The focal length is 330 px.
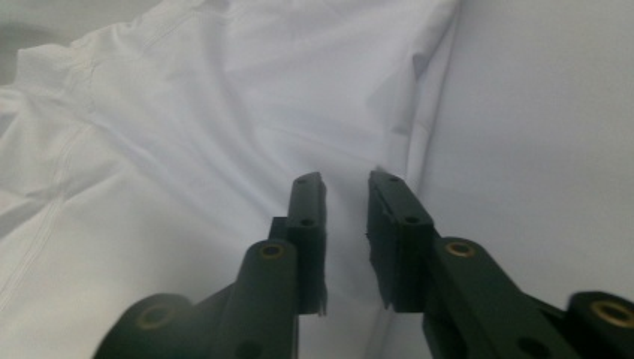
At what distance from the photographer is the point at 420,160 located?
0.15 m

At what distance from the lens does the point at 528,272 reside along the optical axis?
12.0 centimetres

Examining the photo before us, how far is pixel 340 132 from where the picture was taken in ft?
0.53

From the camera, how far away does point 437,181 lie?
5.67 inches

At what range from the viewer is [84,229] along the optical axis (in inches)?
5.89

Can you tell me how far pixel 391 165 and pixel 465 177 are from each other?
1.32 inches

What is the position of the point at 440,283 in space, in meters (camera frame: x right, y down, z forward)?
(0.025, 0.021, 0.065)

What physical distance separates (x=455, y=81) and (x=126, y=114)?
181 mm

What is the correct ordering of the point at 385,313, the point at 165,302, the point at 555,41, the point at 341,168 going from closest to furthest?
1. the point at 165,302
2. the point at 385,313
3. the point at 341,168
4. the point at 555,41

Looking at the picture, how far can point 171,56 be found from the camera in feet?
0.65

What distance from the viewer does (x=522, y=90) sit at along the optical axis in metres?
0.17

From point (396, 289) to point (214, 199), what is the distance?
0.327 feet

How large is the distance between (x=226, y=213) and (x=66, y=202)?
0.08 m

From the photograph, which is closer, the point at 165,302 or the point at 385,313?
the point at 165,302

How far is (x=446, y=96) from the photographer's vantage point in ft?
0.56

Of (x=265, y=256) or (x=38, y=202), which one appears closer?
(x=265, y=256)

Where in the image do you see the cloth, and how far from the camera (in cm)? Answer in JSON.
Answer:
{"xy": [186, 135], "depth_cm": 16.8}

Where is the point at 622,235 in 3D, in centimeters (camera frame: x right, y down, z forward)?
(11.7, 2.2, 12.4)
